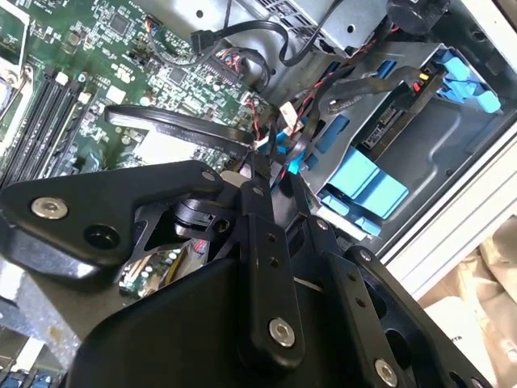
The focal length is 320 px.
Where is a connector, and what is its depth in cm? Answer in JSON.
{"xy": [203, 40], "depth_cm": 25.1}
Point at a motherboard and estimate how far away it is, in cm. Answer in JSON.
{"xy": [89, 60], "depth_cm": 26.8}
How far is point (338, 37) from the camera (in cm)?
21.7
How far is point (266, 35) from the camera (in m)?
0.290
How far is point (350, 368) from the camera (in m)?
0.067
